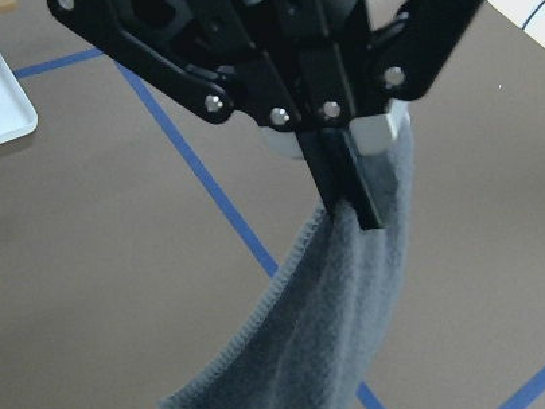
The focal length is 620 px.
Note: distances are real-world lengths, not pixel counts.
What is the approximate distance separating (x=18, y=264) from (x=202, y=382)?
0.797 feet

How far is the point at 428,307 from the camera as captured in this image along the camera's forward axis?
1.431ft

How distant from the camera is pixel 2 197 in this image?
41.9 centimetres

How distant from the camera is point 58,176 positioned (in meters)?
0.437

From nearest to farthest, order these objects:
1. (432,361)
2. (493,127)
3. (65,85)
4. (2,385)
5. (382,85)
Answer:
(382,85), (2,385), (432,361), (65,85), (493,127)

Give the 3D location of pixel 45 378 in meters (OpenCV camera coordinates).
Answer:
(-0.130, 0.100, 0.358)

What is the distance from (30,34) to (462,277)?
399mm

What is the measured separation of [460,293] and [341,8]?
35.4 centimetres

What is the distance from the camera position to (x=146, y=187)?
0.447m

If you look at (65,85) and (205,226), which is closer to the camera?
(205,226)

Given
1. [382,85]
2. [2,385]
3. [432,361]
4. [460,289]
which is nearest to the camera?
[382,85]

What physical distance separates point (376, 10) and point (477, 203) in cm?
24.1

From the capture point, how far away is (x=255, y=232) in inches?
17.47

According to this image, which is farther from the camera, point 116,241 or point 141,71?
point 116,241

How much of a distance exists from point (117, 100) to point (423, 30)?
39.8 centimetres

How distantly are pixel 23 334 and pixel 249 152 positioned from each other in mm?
210

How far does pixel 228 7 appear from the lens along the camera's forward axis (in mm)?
129

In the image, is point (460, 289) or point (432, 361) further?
point (460, 289)

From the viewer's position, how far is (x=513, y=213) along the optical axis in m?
0.502

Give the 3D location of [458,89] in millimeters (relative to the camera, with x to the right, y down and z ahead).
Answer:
(172, -107, 579)

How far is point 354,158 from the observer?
16.9 centimetres

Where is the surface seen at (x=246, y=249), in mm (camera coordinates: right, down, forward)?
(-18, 31, 434)

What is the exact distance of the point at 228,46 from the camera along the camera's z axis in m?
0.139
